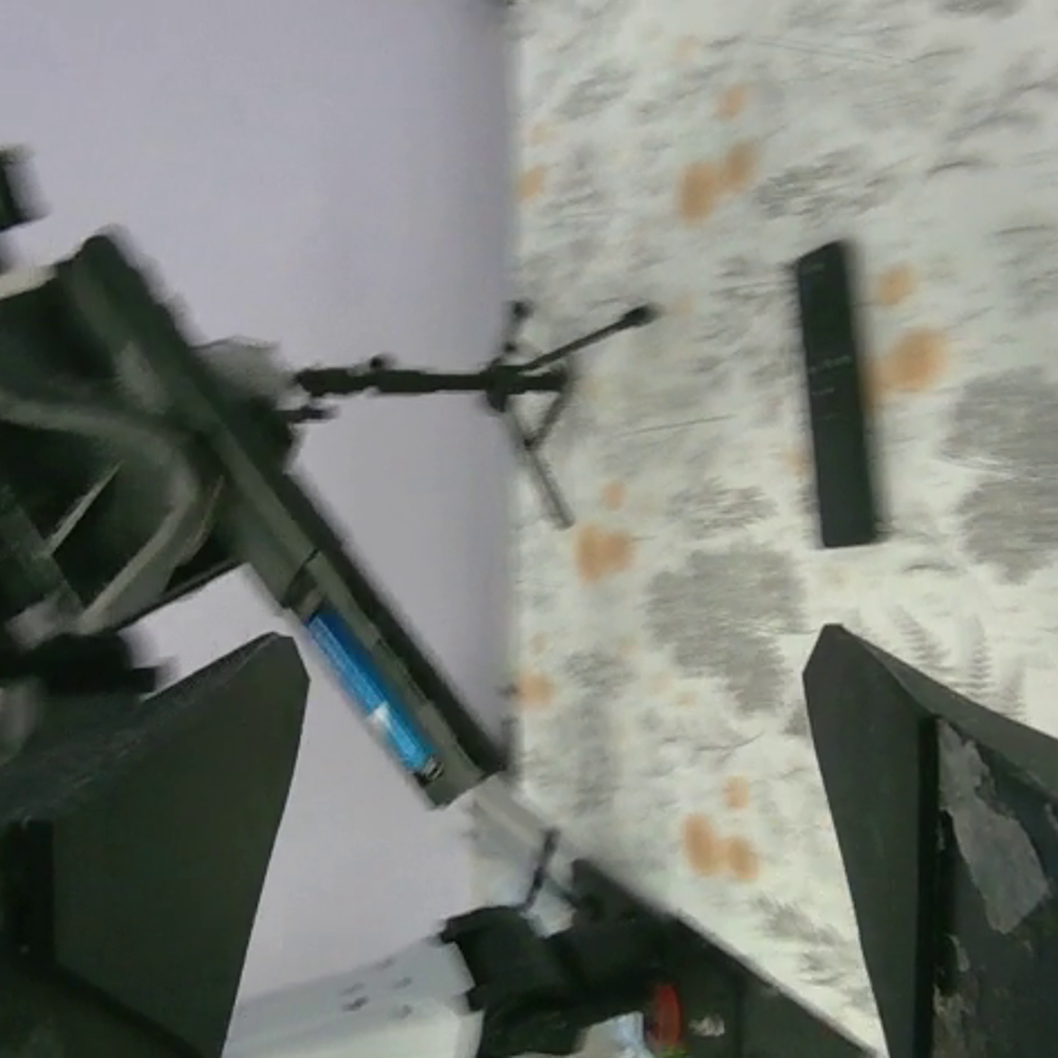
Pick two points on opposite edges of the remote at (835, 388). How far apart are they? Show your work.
Actual size ~ 15.2 cm
Opposite edges: (821, 246), (852, 545)
Apparent size = sqrt((852 - 821)**2 + (545 - 246)**2) = 301 px
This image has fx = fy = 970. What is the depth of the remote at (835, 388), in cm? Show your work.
Distance = focal length * actual size / apparent size = 970 * 15.2 / 301 = 49.0 cm
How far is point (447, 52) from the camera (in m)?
0.858
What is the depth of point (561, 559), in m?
0.757
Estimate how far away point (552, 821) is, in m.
0.793
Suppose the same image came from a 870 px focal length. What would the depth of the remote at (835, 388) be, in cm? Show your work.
Distance = focal length * actual size / apparent size = 870 * 15.2 / 301 = 43.9 cm
